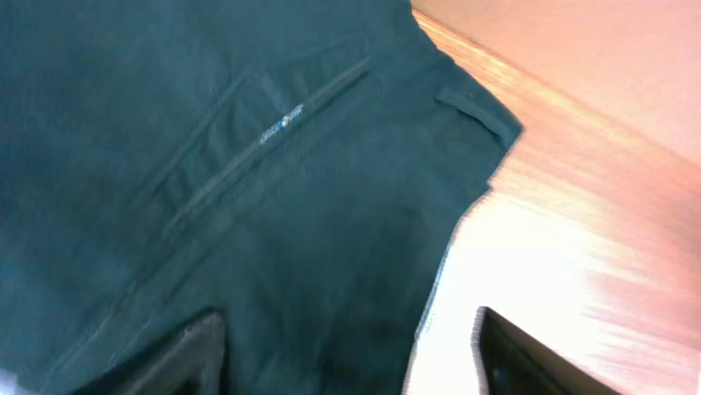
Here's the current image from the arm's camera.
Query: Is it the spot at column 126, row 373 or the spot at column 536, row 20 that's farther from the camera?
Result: the spot at column 536, row 20
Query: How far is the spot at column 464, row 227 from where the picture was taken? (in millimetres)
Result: 325 mm
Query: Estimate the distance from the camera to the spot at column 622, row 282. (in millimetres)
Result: 401 mm
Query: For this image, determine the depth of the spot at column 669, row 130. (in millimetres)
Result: 405 mm
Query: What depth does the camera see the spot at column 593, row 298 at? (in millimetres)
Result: 380 mm
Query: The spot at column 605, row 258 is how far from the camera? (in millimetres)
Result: 394 mm
